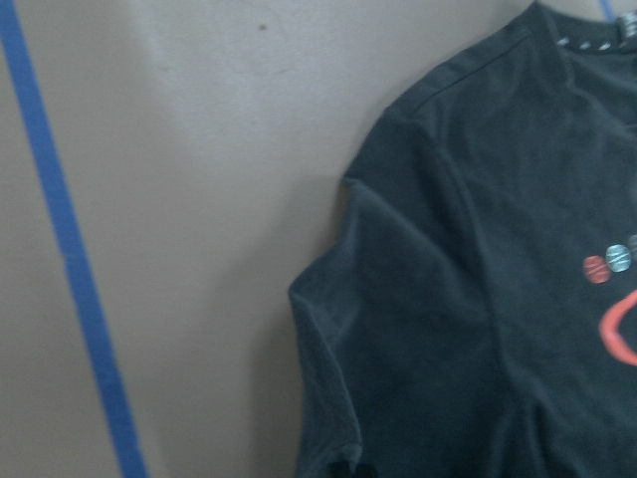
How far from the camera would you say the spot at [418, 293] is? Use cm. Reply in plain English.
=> The spot at [418, 293] sits 25.2 cm from the camera.
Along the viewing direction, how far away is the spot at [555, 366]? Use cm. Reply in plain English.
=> From the viewpoint of this photo, the spot at [555, 366] is 27.5 cm away.
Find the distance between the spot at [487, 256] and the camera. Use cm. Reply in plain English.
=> The spot at [487, 256] is at a depth of 27.1 cm.
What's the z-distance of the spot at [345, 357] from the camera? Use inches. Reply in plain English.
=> The z-distance from the camera to the spot at [345, 357] is 9.2 in.
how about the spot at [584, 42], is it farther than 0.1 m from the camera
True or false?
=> True
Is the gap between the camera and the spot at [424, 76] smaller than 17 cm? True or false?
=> False
